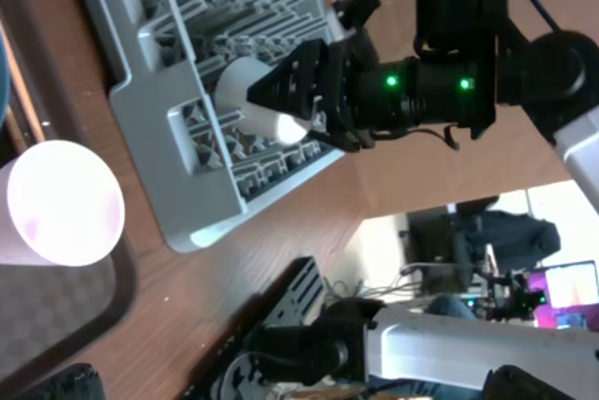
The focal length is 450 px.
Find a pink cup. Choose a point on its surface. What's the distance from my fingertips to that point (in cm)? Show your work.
Where the fingertips would meet: at (288, 389), depth ~ 9.5 cm
Pink cup: at (41, 213), depth ~ 25.8 cm
Ahead = object depth - fingertip depth = 25.8 - 9.5 = 16.3 cm
Right of the fingertips ~ -14.6 cm
Down from the fingertips ~ -4.5 cm
Distance = sqrt(ahead**2 + right**2 + down**2) = sqrt(16.3**2 + (-14.6)**2 + (-4.5)**2) = 22.3 cm
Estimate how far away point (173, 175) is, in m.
0.413
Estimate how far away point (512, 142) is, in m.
0.822
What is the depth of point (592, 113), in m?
0.311
